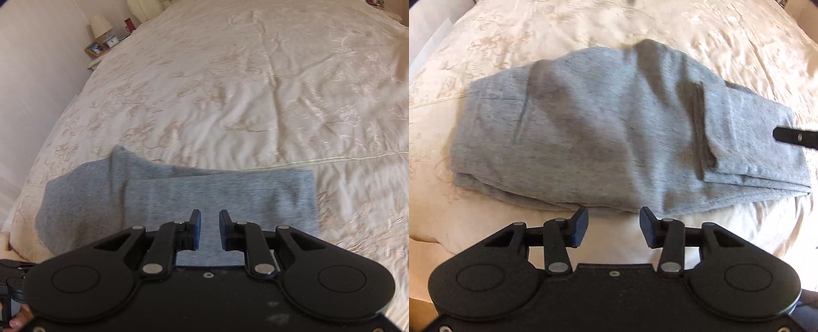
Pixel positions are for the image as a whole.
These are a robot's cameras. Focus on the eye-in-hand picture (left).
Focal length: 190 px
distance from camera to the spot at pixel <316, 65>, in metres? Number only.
0.326

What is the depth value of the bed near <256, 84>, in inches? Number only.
13.6

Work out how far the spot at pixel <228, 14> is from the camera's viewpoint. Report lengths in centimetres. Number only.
71.3

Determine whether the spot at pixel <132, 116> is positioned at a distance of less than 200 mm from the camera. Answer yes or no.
No

